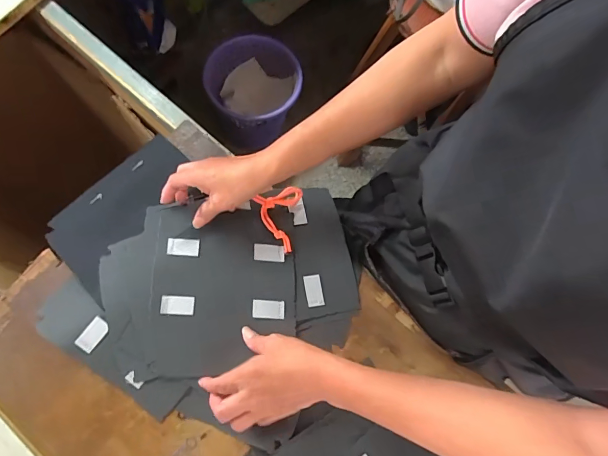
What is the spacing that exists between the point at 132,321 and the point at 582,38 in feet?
1.429

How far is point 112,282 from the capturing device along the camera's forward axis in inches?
16.64

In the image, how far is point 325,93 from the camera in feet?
4.974

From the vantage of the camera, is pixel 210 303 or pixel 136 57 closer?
pixel 210 303

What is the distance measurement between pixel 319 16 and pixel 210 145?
3.609ft

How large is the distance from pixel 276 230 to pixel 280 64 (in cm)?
90.0

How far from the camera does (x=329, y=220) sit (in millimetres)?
505

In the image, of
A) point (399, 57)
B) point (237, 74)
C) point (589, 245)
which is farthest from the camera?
point (237, 74)

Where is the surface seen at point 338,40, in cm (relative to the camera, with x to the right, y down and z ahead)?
(12.5, -71.2, 148.5)

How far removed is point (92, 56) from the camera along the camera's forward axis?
0.544m

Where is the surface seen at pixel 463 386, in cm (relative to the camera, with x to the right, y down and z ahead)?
(12.7, 12.9, 32.6)

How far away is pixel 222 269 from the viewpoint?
44.6 cm

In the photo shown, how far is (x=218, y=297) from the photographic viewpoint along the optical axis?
438 mm

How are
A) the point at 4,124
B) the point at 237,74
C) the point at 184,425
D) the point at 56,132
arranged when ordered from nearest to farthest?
the point at 184,425 → the point at 4,124 → the point at 56,132 → the point at 237,74

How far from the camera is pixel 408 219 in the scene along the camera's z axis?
0.415 metres

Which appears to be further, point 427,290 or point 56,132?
point 56,132

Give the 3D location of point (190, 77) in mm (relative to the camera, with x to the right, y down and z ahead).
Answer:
(-431, -568, 1410)

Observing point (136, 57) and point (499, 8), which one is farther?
point (136, 57)

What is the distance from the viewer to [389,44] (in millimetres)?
1104

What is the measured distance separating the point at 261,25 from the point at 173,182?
1.231 meters

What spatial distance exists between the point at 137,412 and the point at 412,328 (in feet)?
1.108

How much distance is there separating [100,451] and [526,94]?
1.621 feet

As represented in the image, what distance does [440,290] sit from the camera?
1.237 feet
